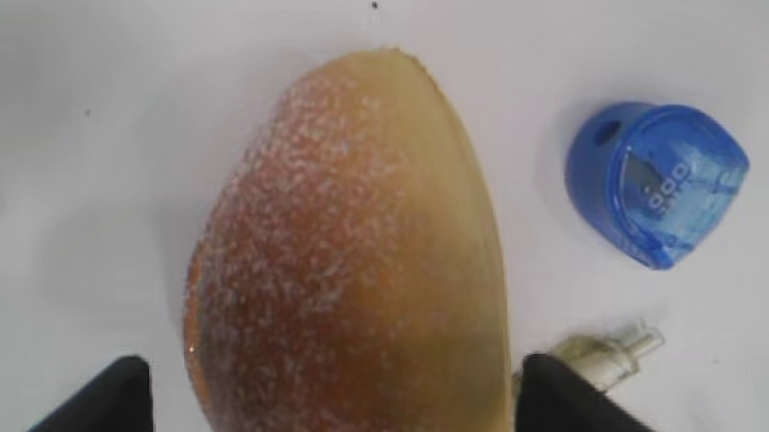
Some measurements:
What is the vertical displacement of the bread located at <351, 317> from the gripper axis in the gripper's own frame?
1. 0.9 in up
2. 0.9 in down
1
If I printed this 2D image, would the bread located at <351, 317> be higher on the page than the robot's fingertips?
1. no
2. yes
2
